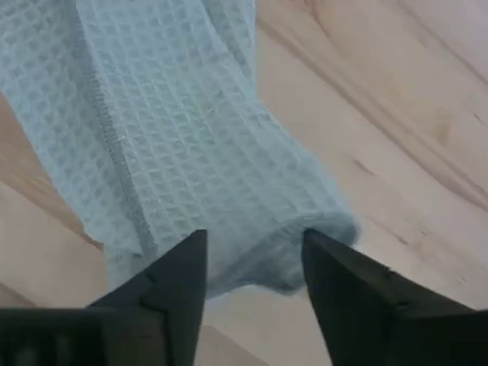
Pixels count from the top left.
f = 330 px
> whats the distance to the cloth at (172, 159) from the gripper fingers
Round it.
0.07 m
